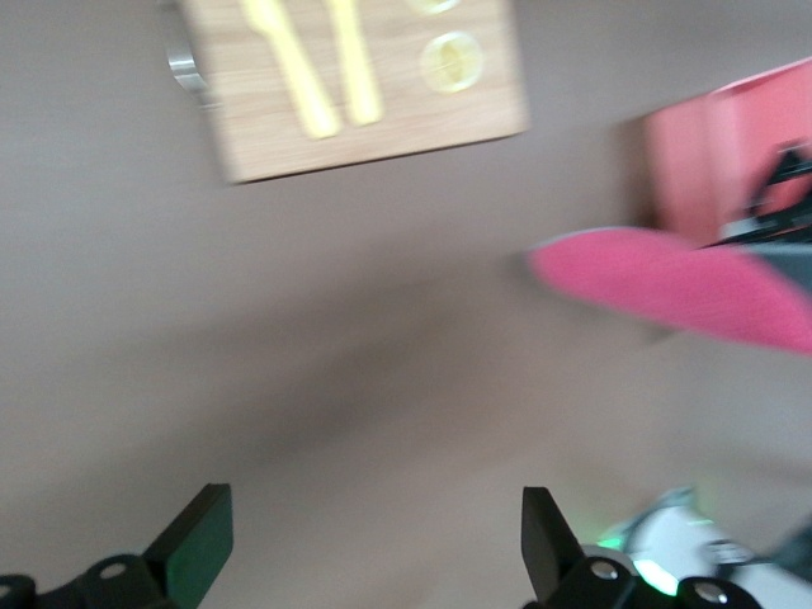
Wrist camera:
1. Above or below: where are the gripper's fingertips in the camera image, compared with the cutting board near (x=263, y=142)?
below
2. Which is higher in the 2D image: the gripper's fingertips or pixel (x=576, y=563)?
the gripper's fingertips
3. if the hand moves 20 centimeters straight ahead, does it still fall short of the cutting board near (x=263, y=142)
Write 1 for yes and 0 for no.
1
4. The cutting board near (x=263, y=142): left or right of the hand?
left
